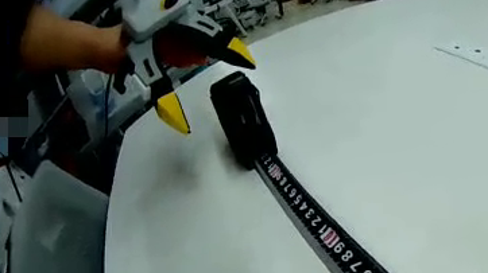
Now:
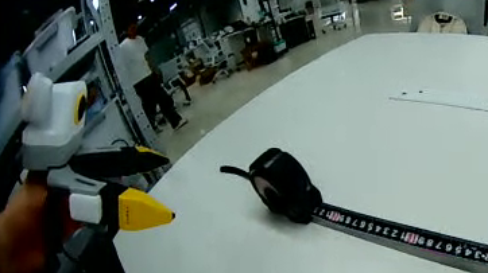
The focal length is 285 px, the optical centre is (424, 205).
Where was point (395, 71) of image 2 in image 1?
[465, 26]
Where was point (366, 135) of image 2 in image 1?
[381, 81]
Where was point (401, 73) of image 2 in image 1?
[470, 28]
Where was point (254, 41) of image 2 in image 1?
out of view
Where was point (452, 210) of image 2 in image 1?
[416, 217]
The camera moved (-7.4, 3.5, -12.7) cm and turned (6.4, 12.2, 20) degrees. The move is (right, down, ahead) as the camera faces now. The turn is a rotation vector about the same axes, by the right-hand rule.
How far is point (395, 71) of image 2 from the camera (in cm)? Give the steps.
Same point in image 1: (465, 26)
Lens distortion: too large to triangulate
Estimated depth ≈ 66.0 cm
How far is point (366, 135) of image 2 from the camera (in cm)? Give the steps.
Same point in image 1: (381, 81)
Lens distortion: too large to triangulate
Estimated depth ≈ 45.5 cm
